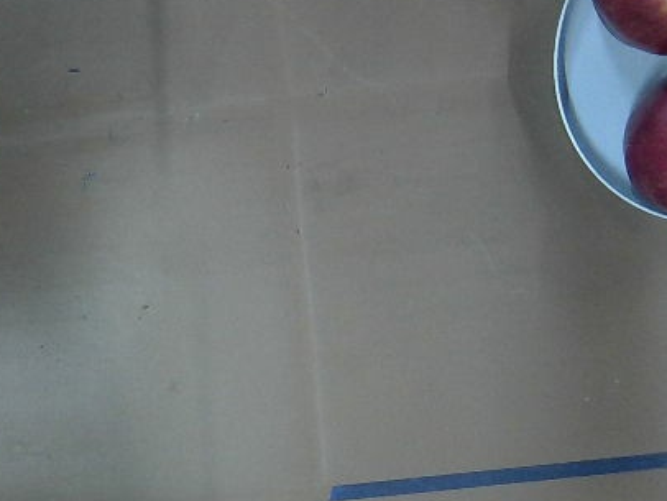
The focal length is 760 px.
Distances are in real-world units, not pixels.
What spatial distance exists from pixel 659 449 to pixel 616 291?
0.105 metres

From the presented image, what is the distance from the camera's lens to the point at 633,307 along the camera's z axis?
0.472 metres

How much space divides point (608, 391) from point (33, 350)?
1.142 feet

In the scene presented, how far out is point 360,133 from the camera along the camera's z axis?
1.451 ft

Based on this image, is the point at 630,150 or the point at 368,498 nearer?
the point at 630,150

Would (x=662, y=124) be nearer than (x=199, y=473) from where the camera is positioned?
Yes

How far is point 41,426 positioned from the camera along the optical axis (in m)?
0.446

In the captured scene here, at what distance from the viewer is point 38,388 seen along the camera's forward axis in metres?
0.443

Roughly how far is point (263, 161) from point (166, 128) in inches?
2.30

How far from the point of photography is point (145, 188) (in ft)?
1.424

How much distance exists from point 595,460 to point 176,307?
27.4cm

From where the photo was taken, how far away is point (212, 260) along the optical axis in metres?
0.444

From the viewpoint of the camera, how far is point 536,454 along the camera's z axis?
480 millimetres

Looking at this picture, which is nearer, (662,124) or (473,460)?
(662,124)

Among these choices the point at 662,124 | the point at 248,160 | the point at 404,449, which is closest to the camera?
the point at 662,124

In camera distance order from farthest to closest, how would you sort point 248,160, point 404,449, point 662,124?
point 404,449
point 248,160
point 662,124

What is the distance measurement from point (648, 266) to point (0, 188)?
15.04 inches

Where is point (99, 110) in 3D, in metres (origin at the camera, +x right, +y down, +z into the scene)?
(-0.133, -0.079, 0.426)

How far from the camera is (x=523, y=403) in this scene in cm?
47.4

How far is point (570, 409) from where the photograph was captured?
47.8 cm

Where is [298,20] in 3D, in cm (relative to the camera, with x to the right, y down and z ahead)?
(-2.0, -12.9, 43.0)

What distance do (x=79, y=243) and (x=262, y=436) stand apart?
0.159 m

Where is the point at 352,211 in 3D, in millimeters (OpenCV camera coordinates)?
(11, -23, 448)
